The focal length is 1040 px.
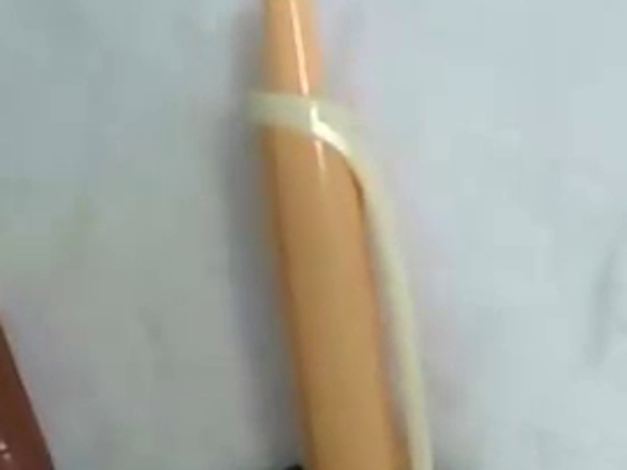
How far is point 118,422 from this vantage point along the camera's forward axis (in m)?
0.12

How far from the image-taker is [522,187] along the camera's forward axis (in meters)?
0.12

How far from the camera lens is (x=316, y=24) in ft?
0.40

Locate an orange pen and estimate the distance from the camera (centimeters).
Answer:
(333, 321), 11.9 centimeters

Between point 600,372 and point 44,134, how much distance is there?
7.0 cm

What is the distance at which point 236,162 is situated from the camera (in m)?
0.12

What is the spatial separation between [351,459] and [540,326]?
0.03 m

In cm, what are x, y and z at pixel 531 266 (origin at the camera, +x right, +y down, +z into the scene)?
(2.6, 0.4, 12.1)

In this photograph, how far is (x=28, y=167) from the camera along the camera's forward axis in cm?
12.3

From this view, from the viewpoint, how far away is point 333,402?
117 mm

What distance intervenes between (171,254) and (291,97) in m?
0.02

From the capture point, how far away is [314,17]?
0.12m

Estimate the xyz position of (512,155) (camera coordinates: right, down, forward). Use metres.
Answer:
(0.023, -0.009, 0.120)

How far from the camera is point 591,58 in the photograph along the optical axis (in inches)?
4.69
